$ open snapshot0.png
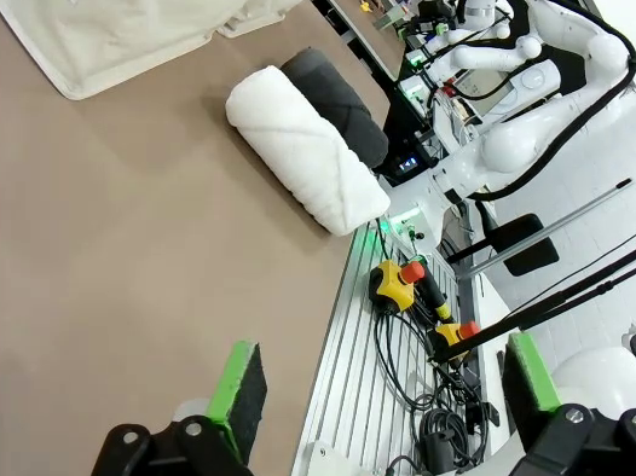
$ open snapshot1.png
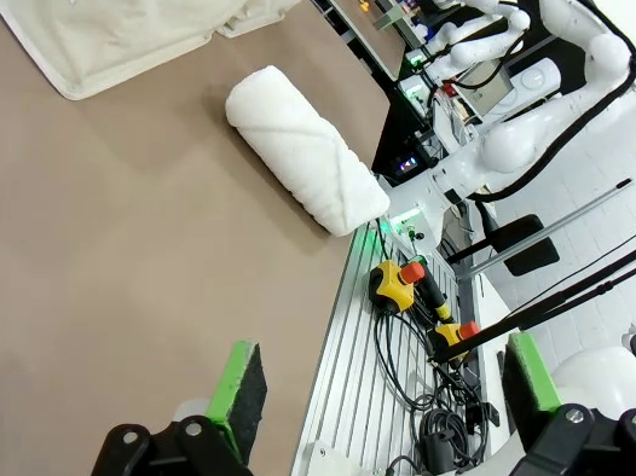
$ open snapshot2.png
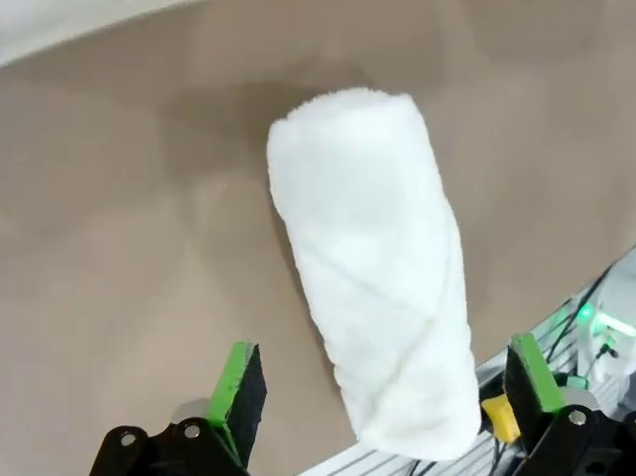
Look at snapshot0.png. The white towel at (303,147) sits 18.1 inches from the camera.
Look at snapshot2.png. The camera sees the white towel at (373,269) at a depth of 8.0 inches.
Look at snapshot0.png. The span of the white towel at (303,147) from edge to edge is 3.4 inches.
